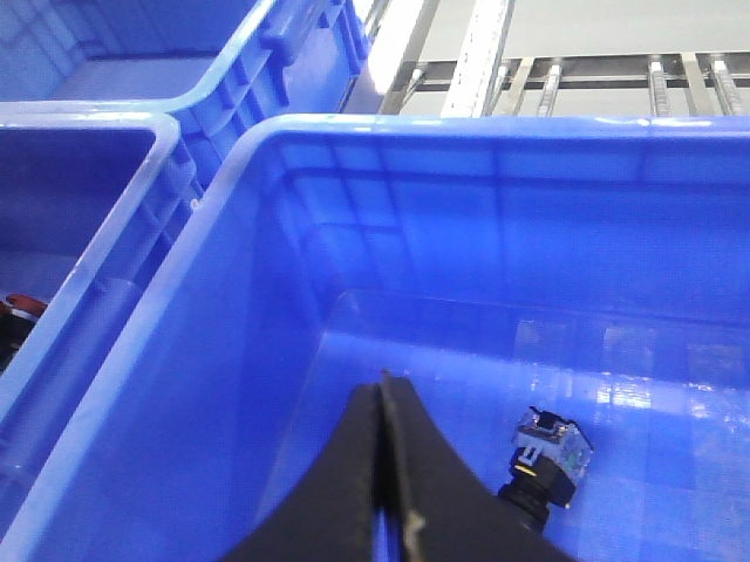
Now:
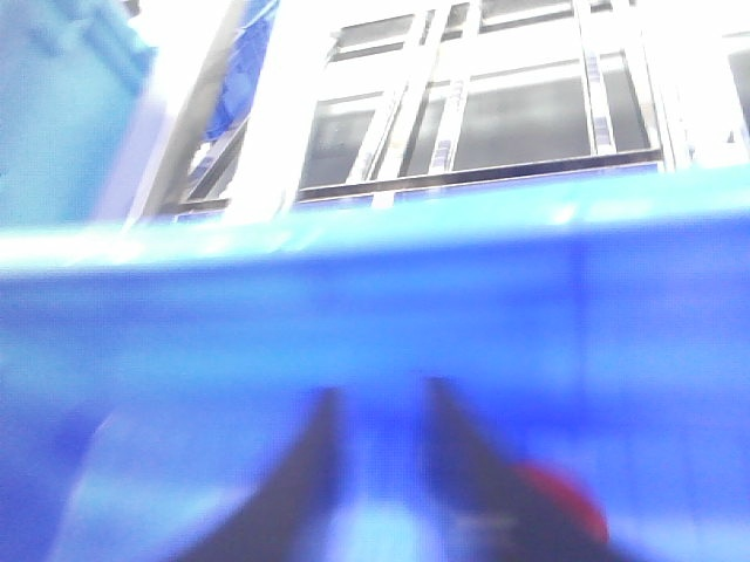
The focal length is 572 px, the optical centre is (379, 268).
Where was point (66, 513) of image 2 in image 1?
[316, 348]
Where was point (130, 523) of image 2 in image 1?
[369, 360]
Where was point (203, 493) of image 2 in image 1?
[427, 347]
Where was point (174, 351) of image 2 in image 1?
[471, 223]
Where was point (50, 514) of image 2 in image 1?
[308, 345]
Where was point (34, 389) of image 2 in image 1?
[325, 249]
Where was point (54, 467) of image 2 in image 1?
[315, 313]
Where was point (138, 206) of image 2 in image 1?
hidden
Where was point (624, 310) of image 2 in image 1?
out of view
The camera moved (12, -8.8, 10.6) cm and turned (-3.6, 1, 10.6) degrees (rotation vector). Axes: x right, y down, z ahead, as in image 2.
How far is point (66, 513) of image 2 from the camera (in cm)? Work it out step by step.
Match in image 1: (316, 348)
Lens distortion: small
Without the rotation = (316, 348) rotated by (3.6, -1, -10.6) degrees = (319, 323)
Parallax in x = 319 - 66 = 253 px
Pixels from centre = 319 - 379 = -60 px
Depth = (focal length * move right - pixels from centre * move ahead) / parallax = (572 * 12 - (-60) * 10.6) / 253 = (6864 - (-636)) / 253 = 7500 / 253 = 29.6 cm
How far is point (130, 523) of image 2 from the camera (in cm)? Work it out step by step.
Match in image 1: (369, 360)
Lens distortion: small
Without the rotation = (369, 360) rotated by (3.6, -1, -10.6) degrees = (373, 325)
Parallax in x = 373 - 130 = 243 px
Pixels from centre = 373 - 379 = -6 px
Depth = (focal length * move right - pixels from centre * move ahead) / parallax = (572 * 12 - (-6) * 10.6) / 243 = (6864 - (-63.6)) / 243 = 6927.6 / 243 = 28.5 cm
